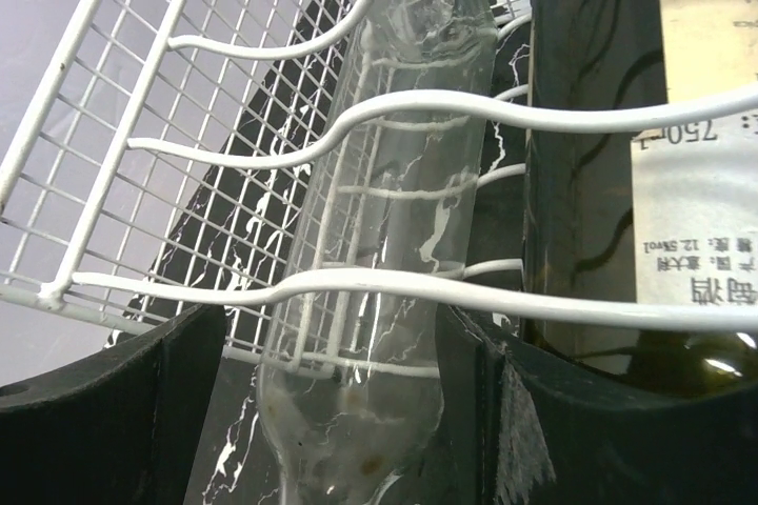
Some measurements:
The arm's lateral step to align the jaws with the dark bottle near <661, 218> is 2.8 in to the right.
